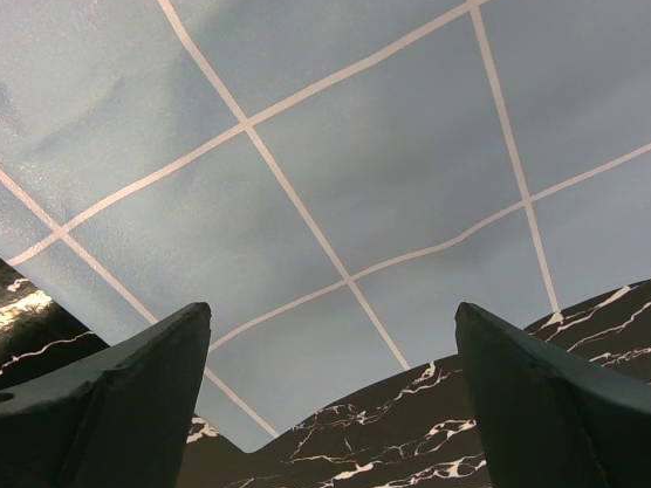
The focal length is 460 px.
[request] Measure how far the point at (x=559, y=390) and the point at (x=560, y=258) are from each other. Give it in cm. Digits only.
[reply] 14.5
[request] Which is more close to camera, the point at (x=553, y=334) or the point at (x=560, y=258)?
[reply] point at (x=560, y=258)
[request] i need the depth for the point at (x=549, y=252)
Give it in cm. Digits only.
[reply] 20.5
